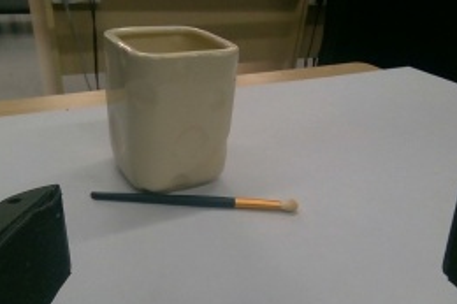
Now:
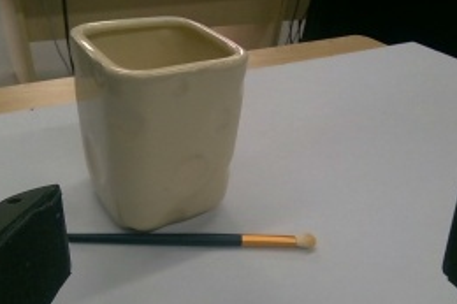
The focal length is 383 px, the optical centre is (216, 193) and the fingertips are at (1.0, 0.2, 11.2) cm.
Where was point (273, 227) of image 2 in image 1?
[264, 195]
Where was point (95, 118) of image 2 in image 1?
[120, 98]
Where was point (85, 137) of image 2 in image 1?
[111, 121]
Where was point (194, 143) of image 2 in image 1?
[195, 116]
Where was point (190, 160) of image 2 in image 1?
[191, 131]
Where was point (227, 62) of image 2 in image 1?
[222, 52]
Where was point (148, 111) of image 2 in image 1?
[160, 86]
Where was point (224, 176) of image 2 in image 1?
[221, 150]
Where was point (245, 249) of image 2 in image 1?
[237, 209]
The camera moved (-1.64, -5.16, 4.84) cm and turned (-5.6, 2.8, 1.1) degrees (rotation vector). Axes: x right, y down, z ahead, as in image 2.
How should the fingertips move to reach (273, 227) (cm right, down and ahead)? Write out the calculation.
Match in image 1: (264, 195)
Lens distortion: small
Without the rotation = (264, 195) rotated by (5.6, -2.8, -1.1) degrees = (245, 157)
Disparity in y = 157 - 227 = -70 px
Pixels from centre = 157 - 193 = -36 px
Depth = (focal length · move down - pixels from centre · move ahead) / disparity = (383 · (-5.16) - (-36) · 4.84) / (-70) = (-1976.28 - (-174.24)) / (-70) = -1802.04 / (-70) = 25.7 cm
Right of the camera = (x - centre x) · depth / focal length = (273 - 216) · 25.7 / 383 = 3.8 cm
Down from the camera = (y - centre y) · depth / focal length = (227 - 193) · 25.7 / 383 = 2.3 cm
From the fingertips = (right, down, depth) - fingertips = (3.8, 2.3, 25.7) - (1.0, 0.2, 11.2) = (2.8, 2.1, 14.5) cm
Is that point where the fingertips would close? no
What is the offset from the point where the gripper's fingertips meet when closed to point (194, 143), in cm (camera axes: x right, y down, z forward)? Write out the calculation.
Match in image 1: (195, 116)
Lens distortion: small
Without the rotation = (195, 116) rotated by (5.6, -2.8, -1.1) degrees = (173, 76)
Disparity in y = 76 - 143 = -67 px
Pixels from centre = 76 - 193 = -117 px
Depth = (focal length · move down - pixels from centre · move ahead) / disparity = (383 · (-5.16) - (-117) · 4.84) / (-67) = (-1976.28 - (-566.28)) / (-67) = -1410 / (-67) = 21.0 cm
Right of the camera = (x - centre x) · depth / focal length = (194 - 216) · 21.0 / 383 = -1.2 cm
Down from the camera = (y - centre y) · depth / focal length = (143 - 193) · 21.0 / 383 = -2.7 cm
From the fingertips = (right, down, depth) - fingertips = (-1.2, -2.7, 21.0) - (1.0, 0.2, 11.2) = (-2.2, -2.9, 9.8) cm
Is that point where the fingertips would close? no
